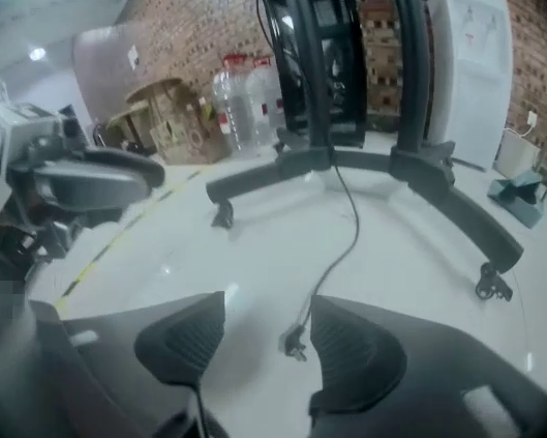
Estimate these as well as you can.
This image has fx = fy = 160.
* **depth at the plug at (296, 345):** 17 centimetres.
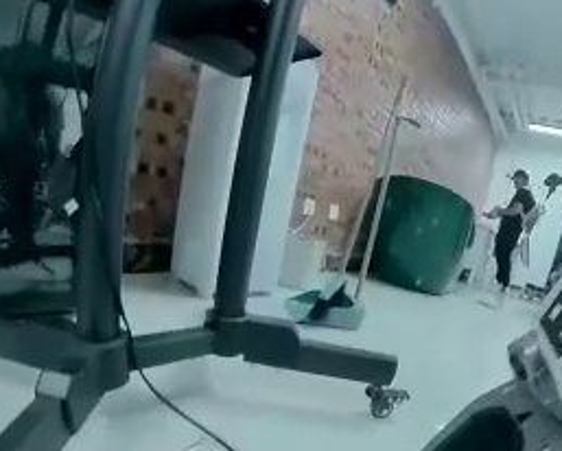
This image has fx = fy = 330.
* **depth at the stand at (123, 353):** 33 centimetres.
